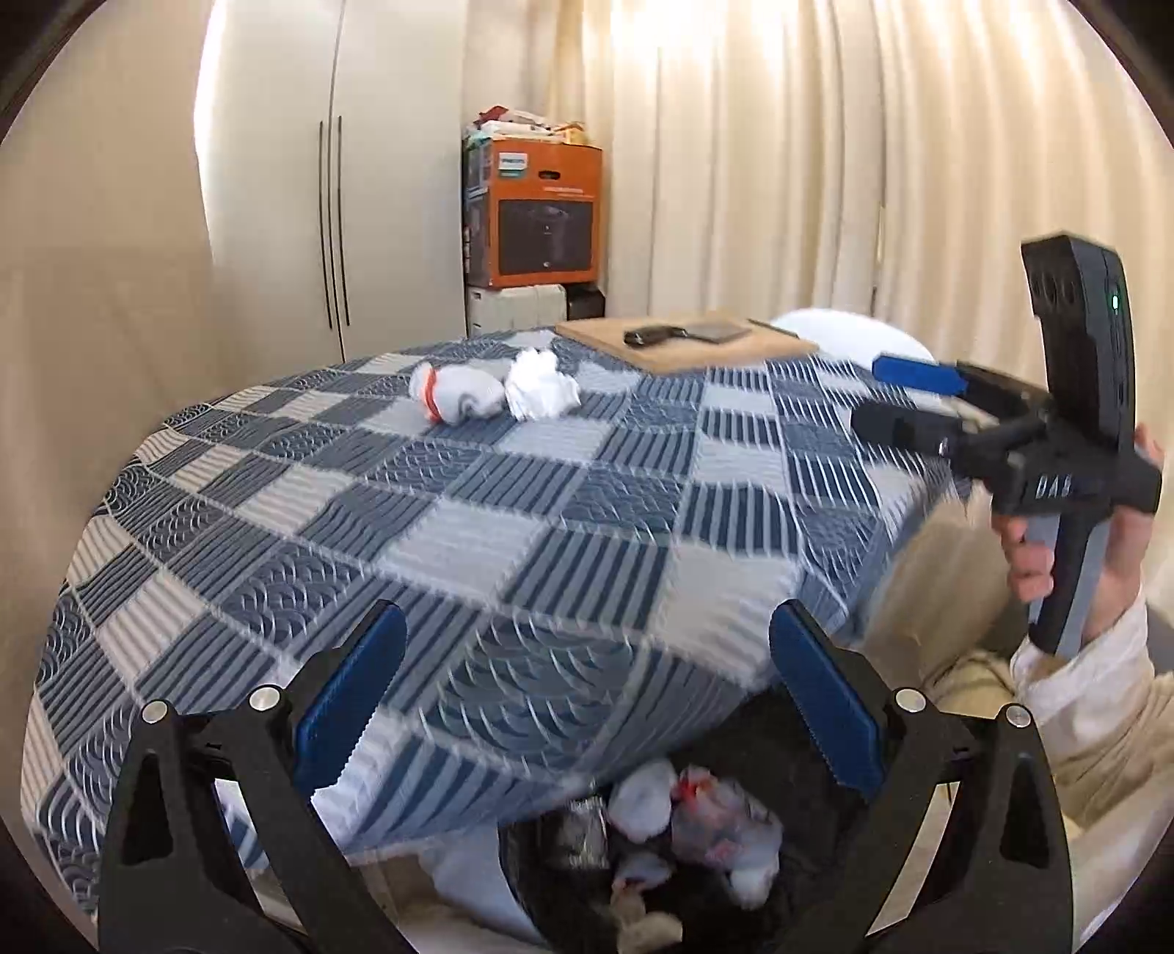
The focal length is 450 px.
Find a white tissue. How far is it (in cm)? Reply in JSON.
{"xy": [536, 389], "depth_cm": 36.6}
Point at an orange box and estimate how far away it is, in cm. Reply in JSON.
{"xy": [532, 194], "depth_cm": 130.6}
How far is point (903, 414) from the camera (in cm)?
14.2
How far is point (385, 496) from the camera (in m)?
0.286
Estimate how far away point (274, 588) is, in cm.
20.2
